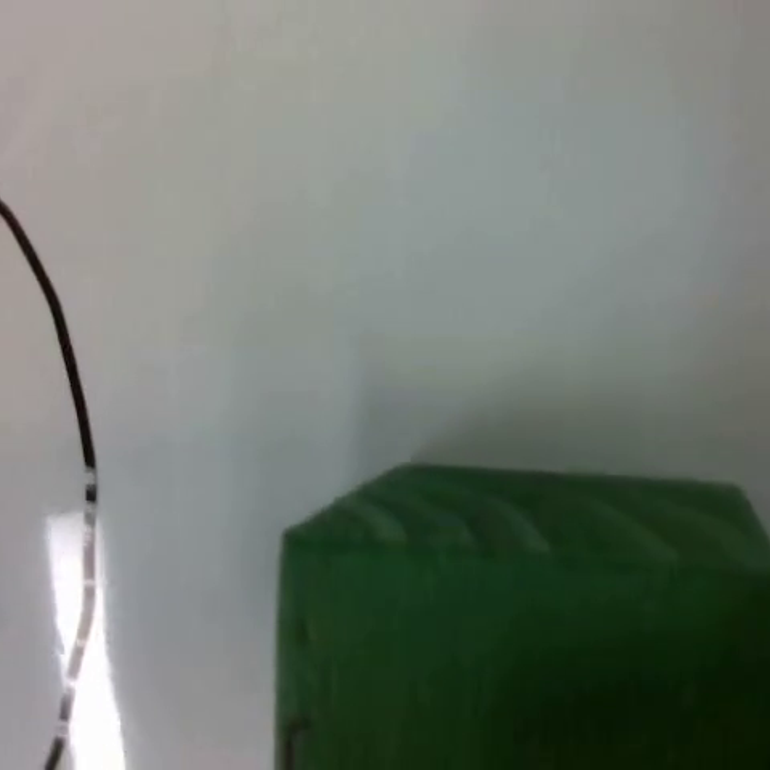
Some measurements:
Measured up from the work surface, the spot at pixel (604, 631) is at 0.046 m.
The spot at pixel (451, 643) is 0.047 m above the work surface.
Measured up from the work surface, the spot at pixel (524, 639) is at 0.047 m.
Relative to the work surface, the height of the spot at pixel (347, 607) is 0.046 m.
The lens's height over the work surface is 0.139 m.
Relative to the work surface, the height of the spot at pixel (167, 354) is 0.000 m.
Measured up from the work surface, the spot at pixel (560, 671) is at 0.047 m.
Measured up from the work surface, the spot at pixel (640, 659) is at 0.046 m.
